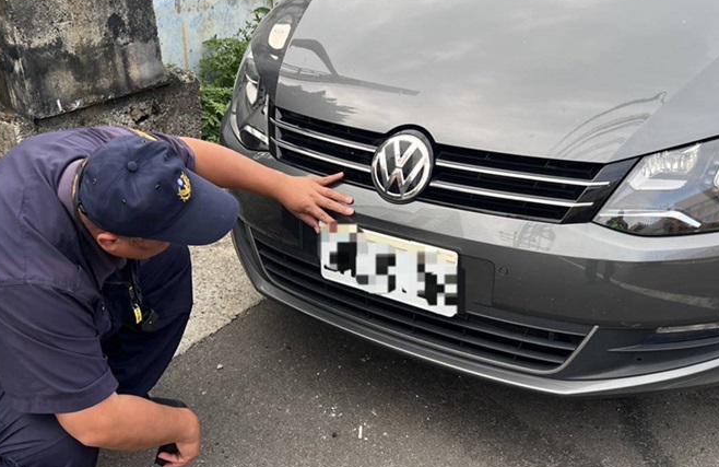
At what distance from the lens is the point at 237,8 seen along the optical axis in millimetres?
4575

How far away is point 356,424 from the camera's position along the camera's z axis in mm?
2144

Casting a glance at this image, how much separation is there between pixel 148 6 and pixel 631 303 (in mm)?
2448

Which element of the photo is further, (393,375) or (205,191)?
(393,375)

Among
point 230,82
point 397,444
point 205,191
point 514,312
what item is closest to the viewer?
point 205,191

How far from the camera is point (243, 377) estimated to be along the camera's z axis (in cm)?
233

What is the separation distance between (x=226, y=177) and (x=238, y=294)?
88 centimetres

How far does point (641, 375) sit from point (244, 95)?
133 cm

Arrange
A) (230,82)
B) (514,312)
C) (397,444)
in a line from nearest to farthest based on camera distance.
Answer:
(514,312) < (397,444) < (230,82)

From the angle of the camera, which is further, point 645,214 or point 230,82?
point 230,82

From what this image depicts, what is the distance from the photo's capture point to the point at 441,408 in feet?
7.23

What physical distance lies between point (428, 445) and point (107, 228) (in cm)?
115

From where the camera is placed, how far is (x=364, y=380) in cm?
231

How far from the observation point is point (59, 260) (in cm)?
140

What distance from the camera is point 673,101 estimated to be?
5.44 feet

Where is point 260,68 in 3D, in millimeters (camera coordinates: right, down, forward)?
(-290, -484, 2125)

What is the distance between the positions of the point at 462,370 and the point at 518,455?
36 centimetres

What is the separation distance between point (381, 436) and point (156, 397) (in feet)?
2.21

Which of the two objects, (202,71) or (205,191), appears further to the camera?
(202,71)

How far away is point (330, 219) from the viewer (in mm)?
1855

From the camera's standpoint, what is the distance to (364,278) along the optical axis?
1.87 m

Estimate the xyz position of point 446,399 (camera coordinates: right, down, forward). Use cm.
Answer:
(26, 50, 224)

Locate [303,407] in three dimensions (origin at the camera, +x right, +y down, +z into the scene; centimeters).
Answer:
(-17, 52, 221)
